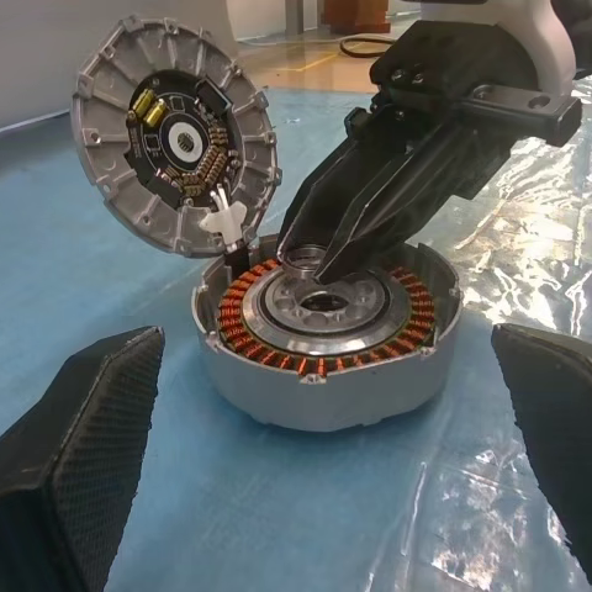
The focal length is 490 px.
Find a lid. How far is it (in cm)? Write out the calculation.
Position in the image: (175, 138)
Edge pixels: (94, 54), (258, 225)
Size in pixels = √((258 − 94)² + (225 − 54)²) = 237 px
True size ≈ 8.6 cm
Distance = focal length × true size / size in pixels = 490 × 8.6 / 237 = 17.8 cm
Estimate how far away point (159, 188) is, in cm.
18.4
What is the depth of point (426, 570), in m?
0.124
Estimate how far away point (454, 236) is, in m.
0.269
